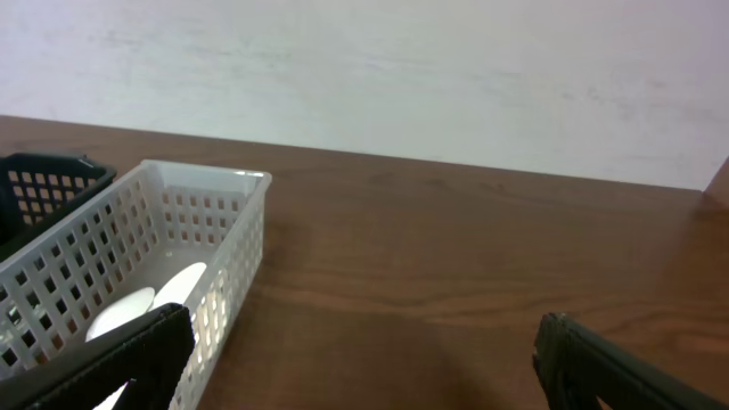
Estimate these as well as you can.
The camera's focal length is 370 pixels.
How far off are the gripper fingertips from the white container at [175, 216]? 316 millimeters
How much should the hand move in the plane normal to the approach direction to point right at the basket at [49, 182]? left: 286 millimeters, then down: 51 millimeters
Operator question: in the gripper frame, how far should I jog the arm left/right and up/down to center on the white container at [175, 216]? left: 180 millimeters, then down: 88 millimeters
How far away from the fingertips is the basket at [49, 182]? 376 millimeters
